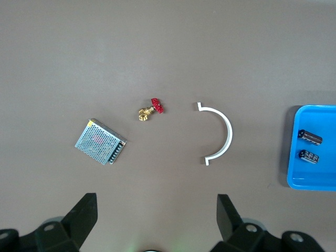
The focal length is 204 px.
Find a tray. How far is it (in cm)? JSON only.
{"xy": [315, 181], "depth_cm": 64.6}
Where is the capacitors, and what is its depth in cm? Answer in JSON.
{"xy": [310, 136], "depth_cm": 60.4}
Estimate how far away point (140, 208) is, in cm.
69.3
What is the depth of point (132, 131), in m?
0.652
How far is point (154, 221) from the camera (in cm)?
70.0
